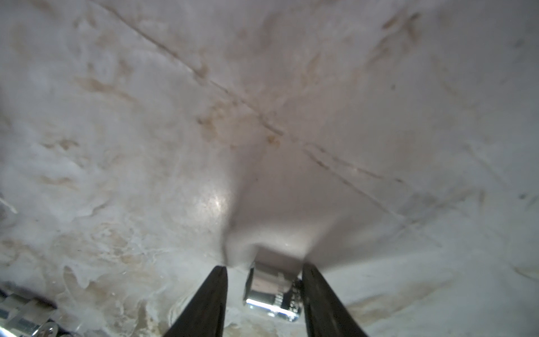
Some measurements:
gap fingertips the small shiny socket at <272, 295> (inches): 0.5
